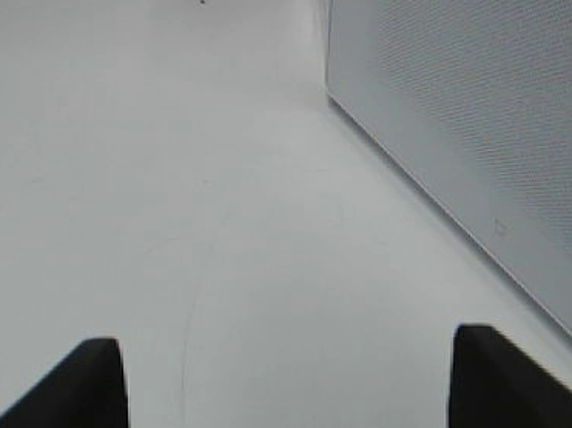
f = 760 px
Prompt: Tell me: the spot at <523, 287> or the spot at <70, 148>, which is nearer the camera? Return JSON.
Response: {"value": "spot at <523, 287>"}

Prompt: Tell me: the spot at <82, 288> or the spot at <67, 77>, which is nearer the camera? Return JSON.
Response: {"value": "spot at <82, 288>"}

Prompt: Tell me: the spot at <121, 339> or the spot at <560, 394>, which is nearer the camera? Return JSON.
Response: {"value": "spot at <560, 394>"}

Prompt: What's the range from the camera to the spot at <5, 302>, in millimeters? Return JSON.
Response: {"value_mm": 421}

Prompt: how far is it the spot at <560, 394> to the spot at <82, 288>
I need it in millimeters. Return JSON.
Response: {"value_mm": 366}

